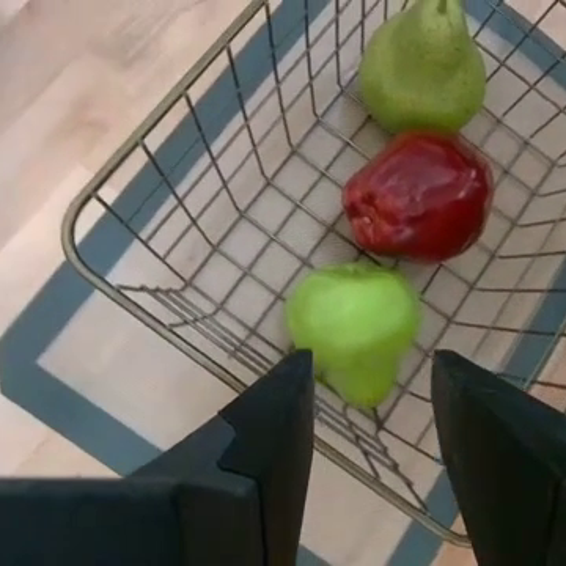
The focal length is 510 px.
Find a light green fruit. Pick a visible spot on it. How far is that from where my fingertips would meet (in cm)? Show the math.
Where the fingertips would meet: at (371, 376), depth ≈ 11.0 cm
Light green fruit: at (352, 324), depth ≈ 26.3 cm
Forward = object depth - fingertip depth = 26.3 - 11.0 = 15.3 cm
Right of the fingertips ≈ 0.4 cm
Down from the fingertips ≈ 0.0 cm
Distance = √(forward² + right² + down²) = √(15.3² + 0.4² + 0.0²) = 15.3 cm
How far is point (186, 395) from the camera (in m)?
0.310
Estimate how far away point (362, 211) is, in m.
0.280
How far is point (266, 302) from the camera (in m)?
0.325
